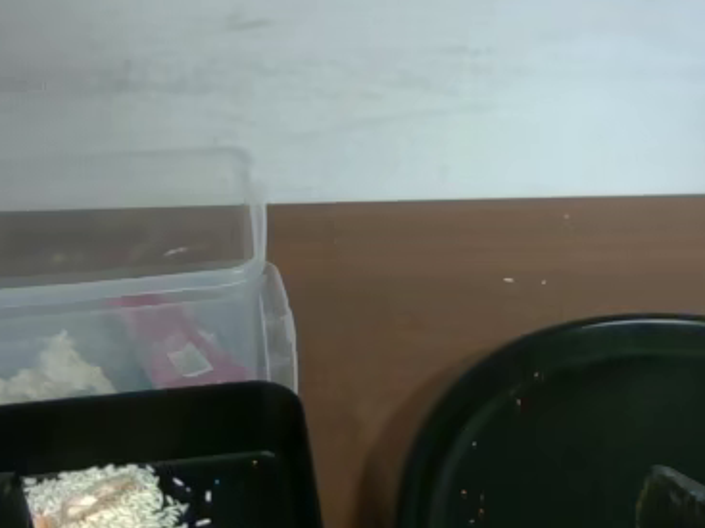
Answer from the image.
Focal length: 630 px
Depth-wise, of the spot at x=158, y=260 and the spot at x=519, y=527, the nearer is the spot at x=519, y=527.
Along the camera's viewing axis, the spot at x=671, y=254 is 54.4 centimetres out.
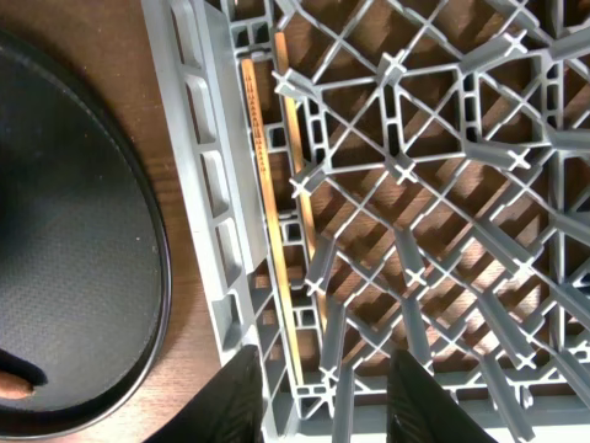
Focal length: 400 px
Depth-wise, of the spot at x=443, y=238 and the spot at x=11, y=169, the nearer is the spot at x=443, y=238.
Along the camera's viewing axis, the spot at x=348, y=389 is 28.9 centimetres out.
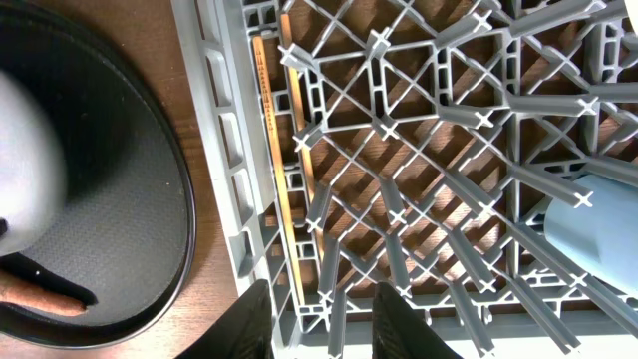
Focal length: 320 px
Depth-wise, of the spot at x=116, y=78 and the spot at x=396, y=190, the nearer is the spot at x=396, y=190.
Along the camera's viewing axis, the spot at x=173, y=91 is 29.6 centimetres out.
